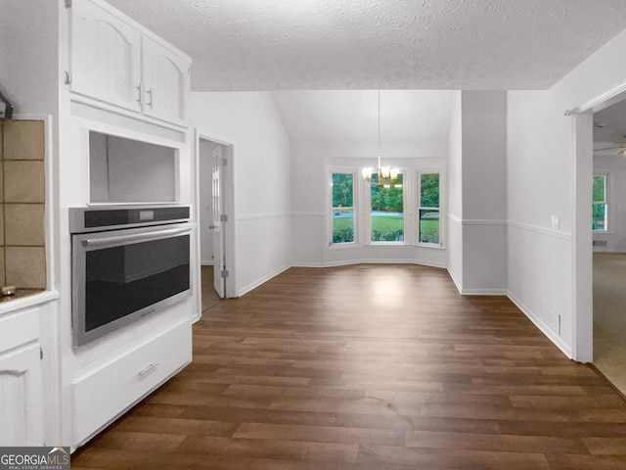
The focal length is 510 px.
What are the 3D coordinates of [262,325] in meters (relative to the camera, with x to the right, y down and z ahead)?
(-0.52, 0.93, 5.21)

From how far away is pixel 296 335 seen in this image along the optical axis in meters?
4.82

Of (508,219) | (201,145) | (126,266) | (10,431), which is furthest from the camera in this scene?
(201,145)

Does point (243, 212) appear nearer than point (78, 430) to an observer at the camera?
No

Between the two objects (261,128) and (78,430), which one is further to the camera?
(261,128)

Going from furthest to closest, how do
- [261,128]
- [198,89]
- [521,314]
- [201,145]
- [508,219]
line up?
[201,145], [261,128], [508,219], [521,314], [198,89]

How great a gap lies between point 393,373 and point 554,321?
176 cm

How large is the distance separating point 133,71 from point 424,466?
264 cm

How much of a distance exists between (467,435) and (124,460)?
1.76 m

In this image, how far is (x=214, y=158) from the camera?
677 cm

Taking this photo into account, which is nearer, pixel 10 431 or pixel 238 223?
pixel 10 431

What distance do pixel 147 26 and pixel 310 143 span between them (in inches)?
267

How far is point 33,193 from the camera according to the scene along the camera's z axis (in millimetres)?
2363

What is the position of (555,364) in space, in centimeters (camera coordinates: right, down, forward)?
(186, 99, 388)

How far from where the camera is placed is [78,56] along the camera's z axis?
8.11ft

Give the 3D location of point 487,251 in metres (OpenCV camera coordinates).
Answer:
(2.32, 0.21, 6.72)

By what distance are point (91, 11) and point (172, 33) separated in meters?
0.66

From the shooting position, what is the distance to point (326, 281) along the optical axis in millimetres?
8039

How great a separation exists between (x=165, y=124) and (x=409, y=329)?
303 cm

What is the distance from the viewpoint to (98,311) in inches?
102

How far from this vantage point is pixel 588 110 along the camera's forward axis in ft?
12.3

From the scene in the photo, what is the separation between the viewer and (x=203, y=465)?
2.42 m

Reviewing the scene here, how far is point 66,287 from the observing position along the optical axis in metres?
2.41
